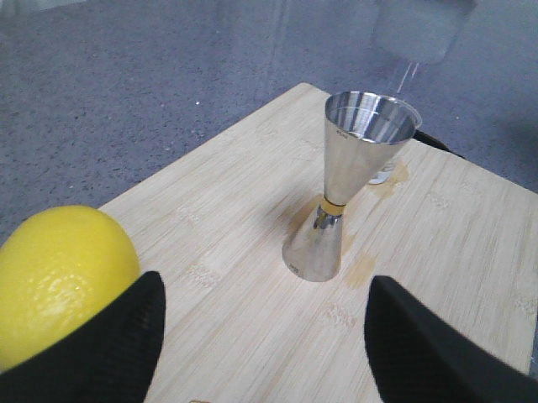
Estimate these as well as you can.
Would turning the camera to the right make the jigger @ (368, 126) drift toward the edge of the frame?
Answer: No.
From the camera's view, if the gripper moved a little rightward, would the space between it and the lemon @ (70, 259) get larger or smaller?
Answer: Larger.
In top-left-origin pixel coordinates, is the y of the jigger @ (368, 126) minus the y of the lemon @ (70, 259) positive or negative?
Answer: Negative.
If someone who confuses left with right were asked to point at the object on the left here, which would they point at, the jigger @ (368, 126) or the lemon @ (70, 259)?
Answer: The jigger.
